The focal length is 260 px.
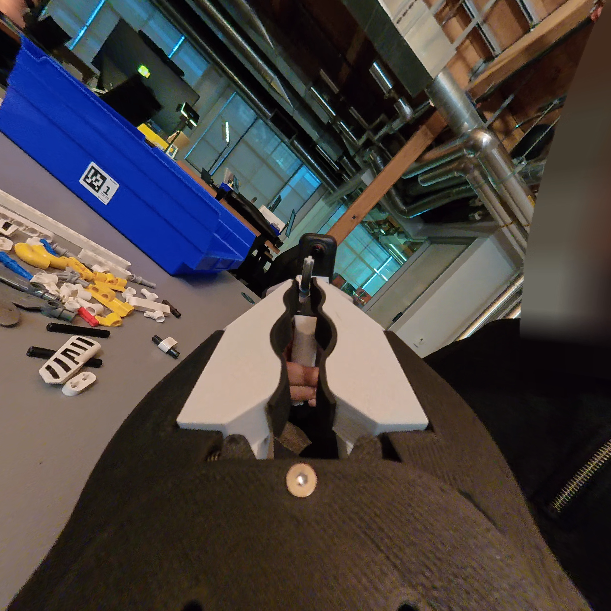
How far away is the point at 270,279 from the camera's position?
6.960ft

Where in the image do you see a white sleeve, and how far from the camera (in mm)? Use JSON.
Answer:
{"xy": [166, 346], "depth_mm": 197}

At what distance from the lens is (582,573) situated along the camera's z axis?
0.147m

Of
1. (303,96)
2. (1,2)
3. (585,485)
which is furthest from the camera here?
(303,96)

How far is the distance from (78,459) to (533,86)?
3.746m

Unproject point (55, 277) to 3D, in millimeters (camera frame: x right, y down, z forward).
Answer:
(-165, -19, 169)

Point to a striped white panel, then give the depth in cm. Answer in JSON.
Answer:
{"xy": [69, 358], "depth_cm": 13.2}

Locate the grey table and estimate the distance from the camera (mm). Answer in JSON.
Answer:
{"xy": [125, 396], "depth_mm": 147}

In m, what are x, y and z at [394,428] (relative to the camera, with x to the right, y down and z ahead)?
(0.022, 0.030, 0.064)

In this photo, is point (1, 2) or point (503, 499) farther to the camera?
point (1, 2)

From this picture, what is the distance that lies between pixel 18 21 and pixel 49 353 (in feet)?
9.450

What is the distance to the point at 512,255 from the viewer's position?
282.3 cm

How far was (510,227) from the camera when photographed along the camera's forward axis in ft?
8.232

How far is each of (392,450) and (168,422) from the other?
55 millimetres

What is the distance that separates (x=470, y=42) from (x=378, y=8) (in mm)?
1140

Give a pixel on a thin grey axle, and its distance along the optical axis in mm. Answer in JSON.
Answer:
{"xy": [308, 266], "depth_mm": 130}

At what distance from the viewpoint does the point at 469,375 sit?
0.936 ft

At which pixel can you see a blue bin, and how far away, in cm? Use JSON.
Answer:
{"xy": [115, 158], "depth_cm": 29.5}

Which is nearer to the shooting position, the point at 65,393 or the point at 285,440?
the point at 65,393

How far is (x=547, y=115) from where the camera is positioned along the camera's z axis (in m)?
2.409

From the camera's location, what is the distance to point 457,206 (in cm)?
338.6

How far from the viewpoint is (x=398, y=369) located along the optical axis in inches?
3.12
